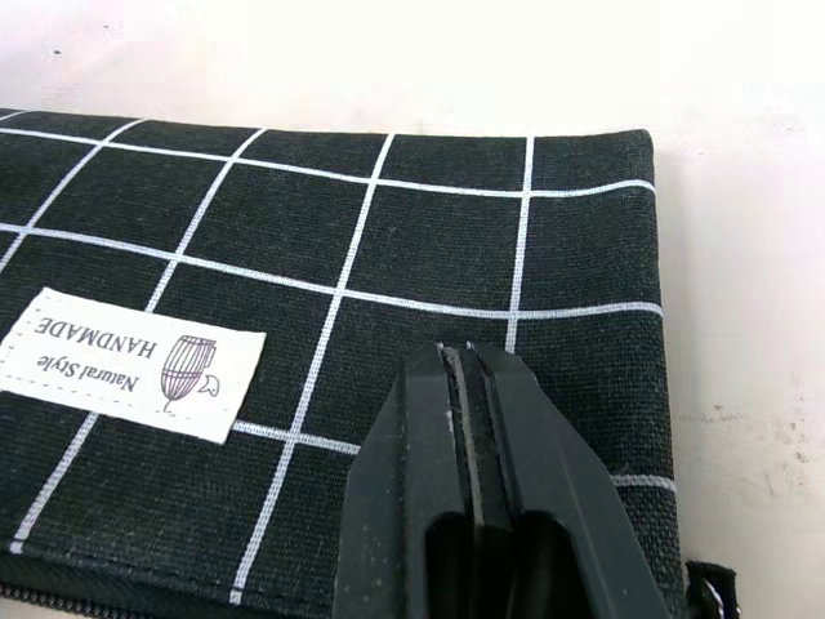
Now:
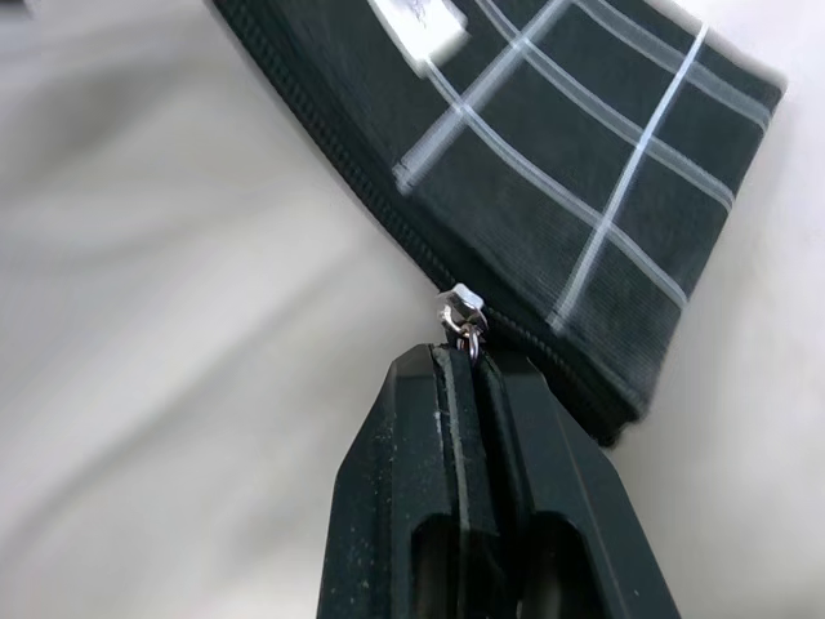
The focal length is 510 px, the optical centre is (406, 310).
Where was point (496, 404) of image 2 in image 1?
on the gripper
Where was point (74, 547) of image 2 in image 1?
out of view
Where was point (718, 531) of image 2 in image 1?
out of view
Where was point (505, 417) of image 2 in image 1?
on the gripper
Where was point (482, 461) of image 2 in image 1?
on the gripper
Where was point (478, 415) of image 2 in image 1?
on the gripper
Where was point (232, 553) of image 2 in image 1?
out of view
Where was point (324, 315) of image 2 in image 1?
out of view
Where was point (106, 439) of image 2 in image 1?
out of view
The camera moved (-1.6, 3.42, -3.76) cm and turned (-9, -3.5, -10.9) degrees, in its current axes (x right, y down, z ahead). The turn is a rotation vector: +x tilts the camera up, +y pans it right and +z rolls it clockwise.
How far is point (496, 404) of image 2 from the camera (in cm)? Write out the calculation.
In image 1: it moves with the camera, so can't triangulate
Estimated depth ≈ 6.9 cm
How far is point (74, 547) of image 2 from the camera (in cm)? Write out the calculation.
In image 1: out of view, so can't triangulate
Estimated depth ≈ 11.2 cm
